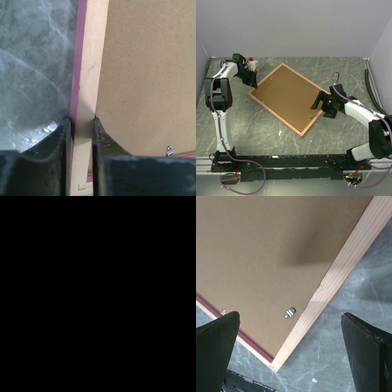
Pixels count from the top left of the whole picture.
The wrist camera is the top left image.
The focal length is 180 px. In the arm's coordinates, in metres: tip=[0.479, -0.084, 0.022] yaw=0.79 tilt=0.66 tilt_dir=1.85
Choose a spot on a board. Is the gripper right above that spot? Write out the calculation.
Board: pixel (183, 74)
Going straight down, the gripper lands at: (81, 116)
Gap right in the picture: about 0.107 m
Gap up in the picture: about 0.033 m
Picture right, in the arm's axes = (cos(yaw), sin(yaw)) = (cos(0.79), sin(0.79)) = (0.704, 0.710)
Picture up, in the arm's axes = (-sin(yaw), cos(yaw)) = (-0.710, 0.704)
Move = gap right * picture right + gap up * picture up = 0.107 * (0.704, 0.710) + 0.033 * (-0.710, 0.704) = (0.052, 0.099) m
Goal = tip + move = (0.479, -0.084) + (0.052, 0.099) = (0.531, 0.015) m
Length of the move = sqrt(0.052^2 + 0.099^2) = 0.112 m
Lined up (within 0.02 m)? 0.112 >= 0.02, so no
